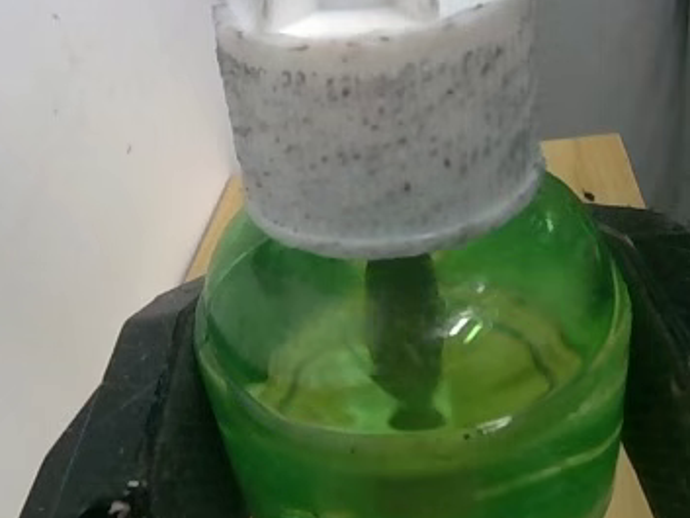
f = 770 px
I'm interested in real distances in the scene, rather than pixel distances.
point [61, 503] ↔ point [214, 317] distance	2.1 cm.
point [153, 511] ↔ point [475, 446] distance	2.7 cm.
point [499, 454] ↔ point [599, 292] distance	1.7 cm.
